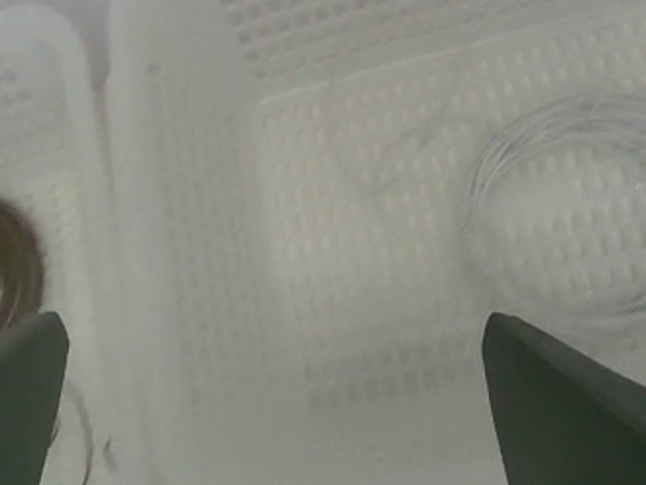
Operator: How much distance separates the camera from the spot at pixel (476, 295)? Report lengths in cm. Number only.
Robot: 39.0
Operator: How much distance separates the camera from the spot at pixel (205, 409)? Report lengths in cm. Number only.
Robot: 31.5
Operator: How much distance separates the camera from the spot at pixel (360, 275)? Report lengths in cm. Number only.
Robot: 40.5
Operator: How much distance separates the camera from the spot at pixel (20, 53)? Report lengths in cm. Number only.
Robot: 38.0
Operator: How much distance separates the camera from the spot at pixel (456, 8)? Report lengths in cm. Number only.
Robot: 41.7
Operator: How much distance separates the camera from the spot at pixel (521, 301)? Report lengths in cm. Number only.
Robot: 38.2
